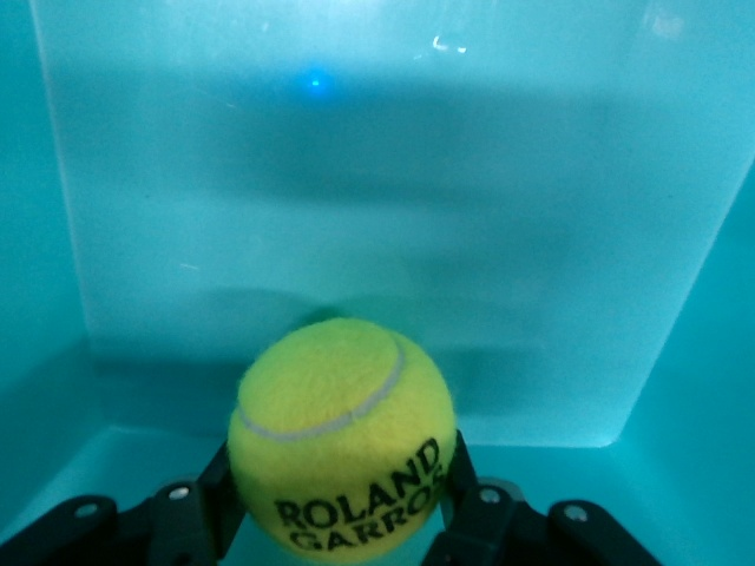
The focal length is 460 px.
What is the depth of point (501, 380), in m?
0.189
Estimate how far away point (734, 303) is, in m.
0.158
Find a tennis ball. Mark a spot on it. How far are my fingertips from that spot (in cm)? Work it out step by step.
Where the fingertips would meet: at (350, 451), depth ≈ 16.4 cm
Tennis ball: at (342, 430), depth ≈ 11.2 cm
Forward = object depth - fingertip depth = 11.2 - 16.4 = -5.2 cm
Right of the fingertips ≈ 0.2 cm
Down from the fingertips ≈ -2.4 cm
Straight-line distance = sqrt(forward^2 + right^2 + down^2) = sqrt((-5.2)^2 + 0.2^2 + (-2.4)^2) = 5.7 cm
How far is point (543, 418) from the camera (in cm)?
20.1
